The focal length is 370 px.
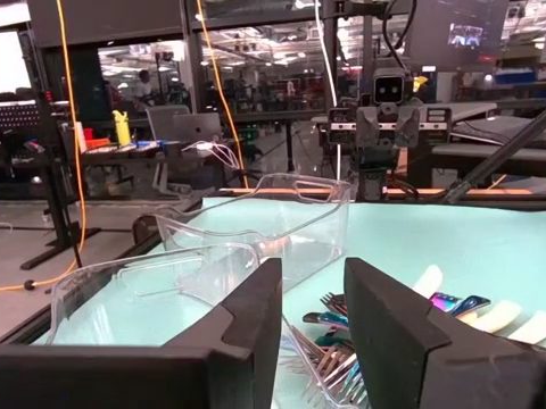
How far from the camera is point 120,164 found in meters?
2.254

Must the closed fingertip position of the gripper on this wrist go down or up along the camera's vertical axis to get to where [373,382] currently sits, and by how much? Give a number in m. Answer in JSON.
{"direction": "down", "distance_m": 0.019}

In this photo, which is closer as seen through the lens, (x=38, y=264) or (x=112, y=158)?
(x=112, y=158)

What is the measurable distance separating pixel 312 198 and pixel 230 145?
1.790m

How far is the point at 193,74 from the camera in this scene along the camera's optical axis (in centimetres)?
340.7

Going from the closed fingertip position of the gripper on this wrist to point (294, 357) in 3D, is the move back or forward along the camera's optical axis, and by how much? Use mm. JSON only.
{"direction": "forward", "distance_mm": 253}

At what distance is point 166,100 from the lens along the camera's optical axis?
11.746ft

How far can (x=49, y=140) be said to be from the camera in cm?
218.2

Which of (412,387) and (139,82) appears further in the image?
(139,82)

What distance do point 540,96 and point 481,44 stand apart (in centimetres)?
268.6

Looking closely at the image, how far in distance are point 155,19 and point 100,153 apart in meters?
1.737

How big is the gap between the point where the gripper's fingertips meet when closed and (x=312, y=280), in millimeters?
402

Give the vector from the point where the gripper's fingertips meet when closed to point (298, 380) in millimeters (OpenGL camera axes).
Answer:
(12, -141, -225)

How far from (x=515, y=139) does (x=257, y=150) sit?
304.4 centimetres

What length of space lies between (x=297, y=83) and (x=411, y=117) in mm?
3118

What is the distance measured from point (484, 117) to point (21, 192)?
4.281 m

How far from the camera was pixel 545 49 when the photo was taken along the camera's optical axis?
124.37 inches

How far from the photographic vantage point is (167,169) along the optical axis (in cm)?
317.4

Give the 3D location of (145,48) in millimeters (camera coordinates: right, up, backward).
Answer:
(-1200, 1466, -3463)

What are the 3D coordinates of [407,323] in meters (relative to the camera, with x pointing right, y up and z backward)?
(0.024, -0.022, -0.066)

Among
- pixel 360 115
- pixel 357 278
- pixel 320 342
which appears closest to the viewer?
pixel 357 278

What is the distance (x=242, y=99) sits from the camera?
11.704 ft

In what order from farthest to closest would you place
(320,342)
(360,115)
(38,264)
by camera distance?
(38,264) → (360,115) → (320,342)

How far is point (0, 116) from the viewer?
2.178m

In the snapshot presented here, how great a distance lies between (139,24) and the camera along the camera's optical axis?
10.950 ft

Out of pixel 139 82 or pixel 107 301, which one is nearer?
pixel 107 301

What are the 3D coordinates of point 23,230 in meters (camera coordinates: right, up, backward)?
(-2.326, -0.240, -3.426)
